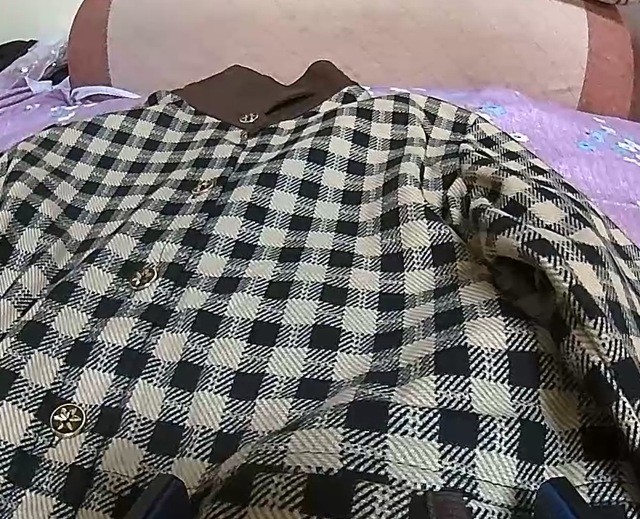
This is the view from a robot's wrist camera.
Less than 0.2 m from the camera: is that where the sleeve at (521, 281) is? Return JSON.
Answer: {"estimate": true}
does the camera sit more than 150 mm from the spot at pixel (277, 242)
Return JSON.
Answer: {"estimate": true}
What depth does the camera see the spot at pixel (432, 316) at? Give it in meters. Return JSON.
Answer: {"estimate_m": 0.17}
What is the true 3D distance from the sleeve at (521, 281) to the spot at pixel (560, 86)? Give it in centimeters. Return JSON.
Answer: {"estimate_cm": 48}
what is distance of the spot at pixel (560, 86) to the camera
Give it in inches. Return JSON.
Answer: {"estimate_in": 19}
